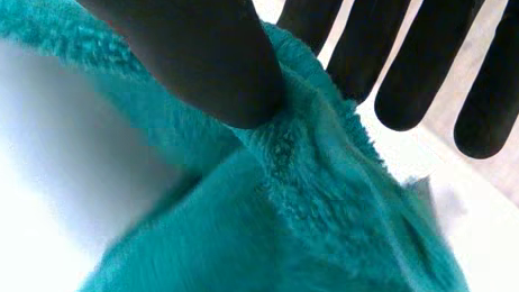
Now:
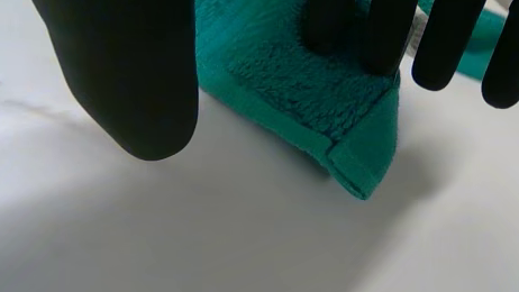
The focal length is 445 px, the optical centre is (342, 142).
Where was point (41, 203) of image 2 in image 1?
out of view
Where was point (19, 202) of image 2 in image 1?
out of view
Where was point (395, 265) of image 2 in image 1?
out of view
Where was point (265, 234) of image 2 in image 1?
out of view
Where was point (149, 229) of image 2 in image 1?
out of view
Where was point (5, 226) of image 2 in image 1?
out of view
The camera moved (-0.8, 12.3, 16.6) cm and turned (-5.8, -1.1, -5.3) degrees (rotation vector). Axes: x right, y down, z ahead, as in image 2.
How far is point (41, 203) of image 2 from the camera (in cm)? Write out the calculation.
In image 1: out of view, so can't triangulate
Depth by eye ≈ 9.9 cm
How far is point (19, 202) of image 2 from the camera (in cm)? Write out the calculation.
In image 1: out of view, so can't triangulate
Depth by eye ≈ 9.7 cm
